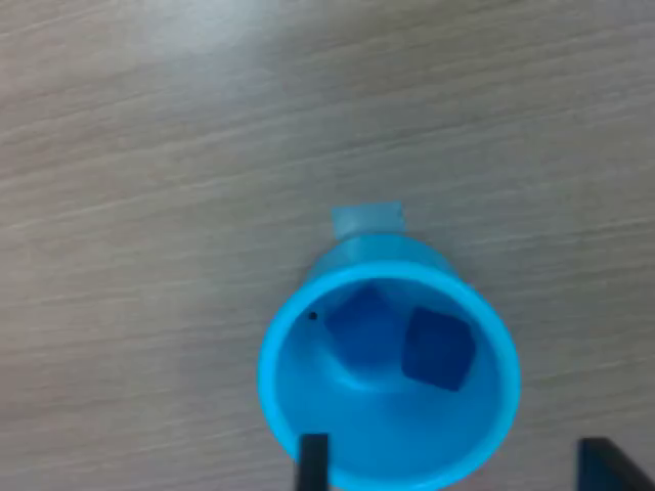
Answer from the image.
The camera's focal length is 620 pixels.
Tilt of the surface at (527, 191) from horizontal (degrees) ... 0
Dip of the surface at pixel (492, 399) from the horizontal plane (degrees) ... 86
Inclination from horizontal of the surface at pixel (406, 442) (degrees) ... 88
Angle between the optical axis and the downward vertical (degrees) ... 17
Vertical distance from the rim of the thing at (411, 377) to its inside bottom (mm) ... 71
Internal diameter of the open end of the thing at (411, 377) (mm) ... 90
